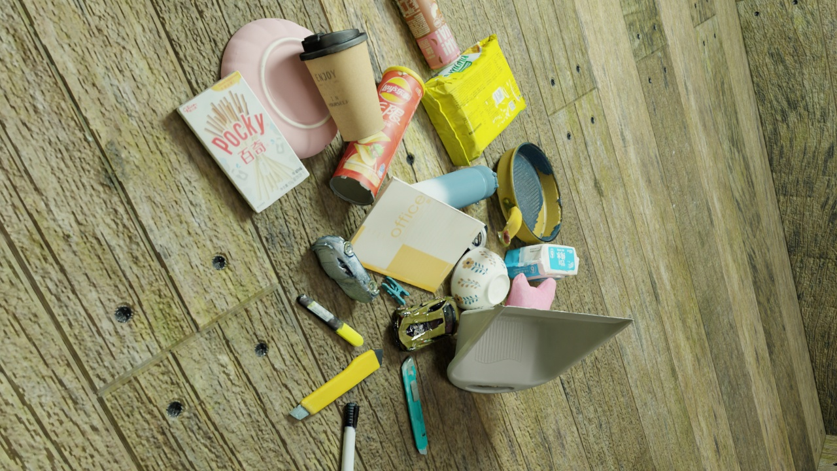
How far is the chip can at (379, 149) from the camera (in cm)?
89.3
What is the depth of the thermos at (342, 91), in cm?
79.6
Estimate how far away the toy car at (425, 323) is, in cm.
96.3
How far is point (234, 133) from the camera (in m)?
0.730
